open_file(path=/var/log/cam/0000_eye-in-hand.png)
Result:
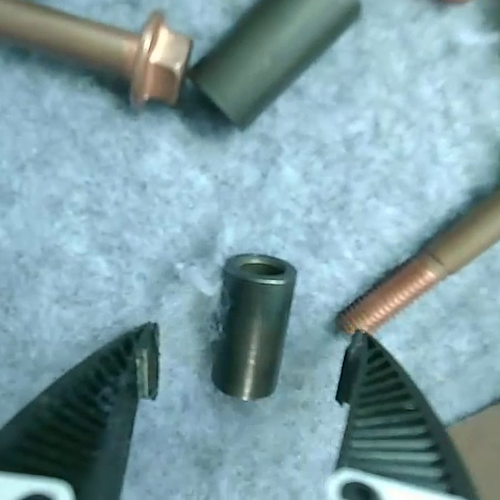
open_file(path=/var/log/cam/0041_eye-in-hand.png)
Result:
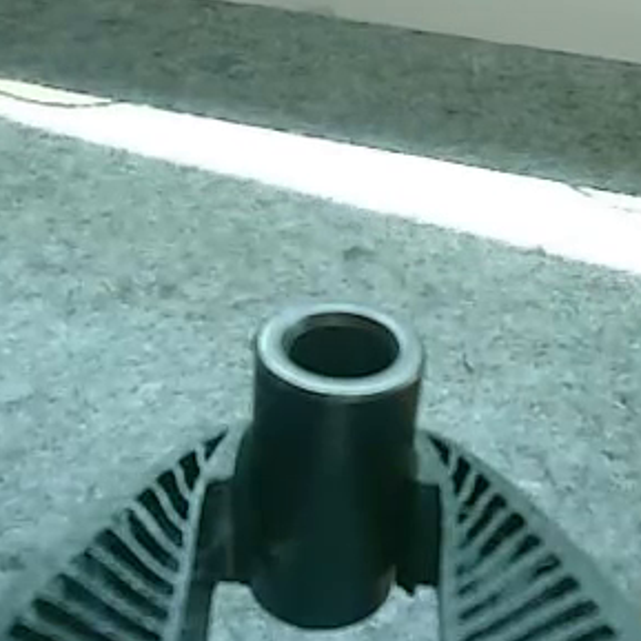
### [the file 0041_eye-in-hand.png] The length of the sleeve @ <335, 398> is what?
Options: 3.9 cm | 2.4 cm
3.9 cm

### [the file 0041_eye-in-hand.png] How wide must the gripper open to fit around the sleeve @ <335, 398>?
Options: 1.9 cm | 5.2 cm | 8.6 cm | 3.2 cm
1.9 cm

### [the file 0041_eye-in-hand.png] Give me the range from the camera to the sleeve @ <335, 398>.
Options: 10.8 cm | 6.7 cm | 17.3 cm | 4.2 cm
10.8 cm

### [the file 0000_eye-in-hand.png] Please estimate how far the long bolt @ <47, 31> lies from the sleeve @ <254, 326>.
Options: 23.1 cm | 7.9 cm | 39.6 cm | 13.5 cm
7.9 cm

